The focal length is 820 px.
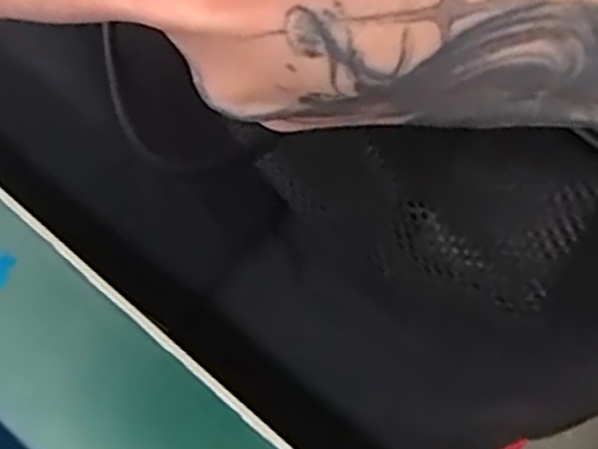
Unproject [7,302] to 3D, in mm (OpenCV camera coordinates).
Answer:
(-57, 15, 156)

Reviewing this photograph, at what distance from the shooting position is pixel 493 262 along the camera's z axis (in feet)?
0.936

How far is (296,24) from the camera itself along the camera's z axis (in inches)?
4.44

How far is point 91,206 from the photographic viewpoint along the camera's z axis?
0.321 m

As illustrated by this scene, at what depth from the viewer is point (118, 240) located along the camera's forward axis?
0.328 metres

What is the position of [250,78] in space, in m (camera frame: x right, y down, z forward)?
(-0.008, -0.022, 0.123)

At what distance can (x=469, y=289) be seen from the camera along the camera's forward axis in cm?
29.5

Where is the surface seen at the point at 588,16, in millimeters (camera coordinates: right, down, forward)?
(38, -28, 115)

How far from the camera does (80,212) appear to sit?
0.322 m

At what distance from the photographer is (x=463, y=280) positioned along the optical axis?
11.61 inches

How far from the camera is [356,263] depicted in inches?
12.49

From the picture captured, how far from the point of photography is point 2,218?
0.162m
